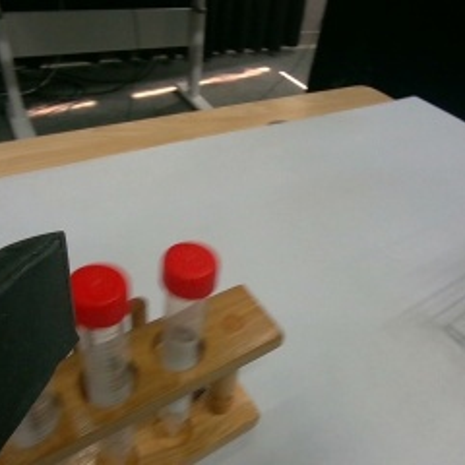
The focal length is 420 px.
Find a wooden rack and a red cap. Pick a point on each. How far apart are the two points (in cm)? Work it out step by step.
Wooden rack: pixel (243, 334), depth: about 18.6 cm
Red cap: pixel (97, 279), depth: about 13.8 cm
Difference in the image plane: about 5.6 cm
Depth difference = 18.6 - 13.8 = 4.8 cm
Total distance = sqrt(difference in the image plane^2 + depth difference^2) = sqrt(5.6^2 + 4.8^2) = 7.4 cm
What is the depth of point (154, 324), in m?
0.18
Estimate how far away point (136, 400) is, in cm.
15.8
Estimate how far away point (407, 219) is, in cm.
41.3
